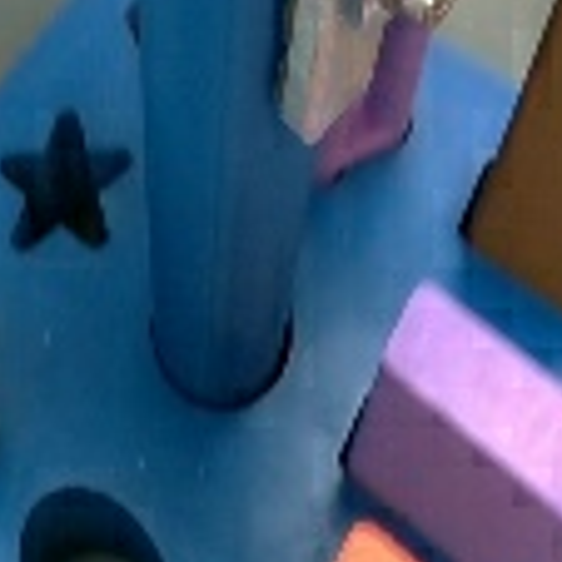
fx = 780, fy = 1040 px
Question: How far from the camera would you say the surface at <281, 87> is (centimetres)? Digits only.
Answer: 14.5

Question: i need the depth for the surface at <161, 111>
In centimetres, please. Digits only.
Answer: 16.2

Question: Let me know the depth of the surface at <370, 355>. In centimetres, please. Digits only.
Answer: 24.3

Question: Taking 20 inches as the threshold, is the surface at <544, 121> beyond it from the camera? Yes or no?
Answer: No

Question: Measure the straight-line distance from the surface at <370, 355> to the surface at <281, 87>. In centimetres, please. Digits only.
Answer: 11.0

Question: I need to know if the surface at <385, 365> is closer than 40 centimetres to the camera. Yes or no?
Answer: Yes

